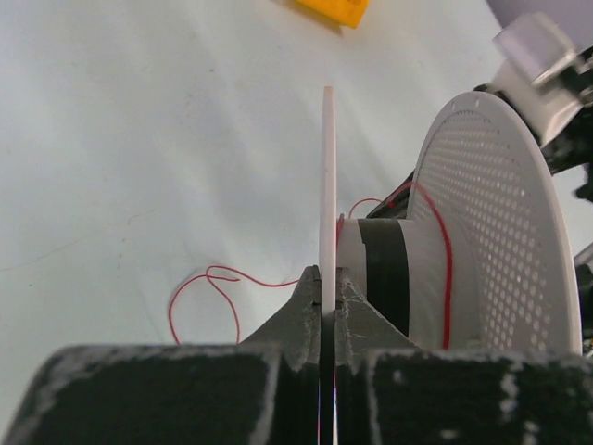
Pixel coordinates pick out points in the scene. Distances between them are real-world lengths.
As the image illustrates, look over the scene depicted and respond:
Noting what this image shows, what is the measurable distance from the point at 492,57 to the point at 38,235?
0.74m

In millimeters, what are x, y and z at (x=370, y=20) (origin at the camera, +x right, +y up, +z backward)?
(117, 319, -619)

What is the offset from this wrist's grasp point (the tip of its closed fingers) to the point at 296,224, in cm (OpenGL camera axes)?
(-1.2, 1.6, -33.0)

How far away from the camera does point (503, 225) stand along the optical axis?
0.13m

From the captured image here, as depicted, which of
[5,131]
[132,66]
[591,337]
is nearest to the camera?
[5,131]

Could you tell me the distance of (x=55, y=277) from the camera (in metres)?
0.39

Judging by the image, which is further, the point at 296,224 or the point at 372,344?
the point at 296,224

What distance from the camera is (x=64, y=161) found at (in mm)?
421

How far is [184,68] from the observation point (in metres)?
0.49

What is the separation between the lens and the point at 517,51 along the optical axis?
0.703 ft

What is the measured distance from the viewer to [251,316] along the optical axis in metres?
0.43

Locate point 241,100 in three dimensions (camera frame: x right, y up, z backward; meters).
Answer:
(-0.068, 0.152, -0.505)

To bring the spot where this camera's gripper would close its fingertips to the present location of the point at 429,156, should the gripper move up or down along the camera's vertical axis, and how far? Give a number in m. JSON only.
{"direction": "up", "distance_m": 0.055}

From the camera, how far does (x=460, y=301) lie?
149 mm

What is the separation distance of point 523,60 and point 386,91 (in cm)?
38.9

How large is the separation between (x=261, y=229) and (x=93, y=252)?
0.555 feet

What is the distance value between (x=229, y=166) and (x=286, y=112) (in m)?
0.11

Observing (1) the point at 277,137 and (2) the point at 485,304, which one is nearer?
(2) the point at 485,304

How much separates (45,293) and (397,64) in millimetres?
546

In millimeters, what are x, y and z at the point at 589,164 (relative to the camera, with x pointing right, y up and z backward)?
(239, 47, -302)

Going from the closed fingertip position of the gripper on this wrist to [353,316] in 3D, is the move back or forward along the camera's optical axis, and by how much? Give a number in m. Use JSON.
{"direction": "back", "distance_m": 0.056}

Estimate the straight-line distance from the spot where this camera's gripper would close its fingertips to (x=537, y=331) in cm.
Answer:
7.1

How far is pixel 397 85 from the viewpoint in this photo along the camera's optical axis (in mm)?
598

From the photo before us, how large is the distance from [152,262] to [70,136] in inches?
6.10

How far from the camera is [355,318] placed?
9.1 cm

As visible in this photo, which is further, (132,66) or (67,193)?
(132,66)

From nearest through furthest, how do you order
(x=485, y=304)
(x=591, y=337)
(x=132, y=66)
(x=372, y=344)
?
1. (x=372, y=344)
2. (x=485, y=304)
3. (x=132, y=66)
4. (x=591, y=337)
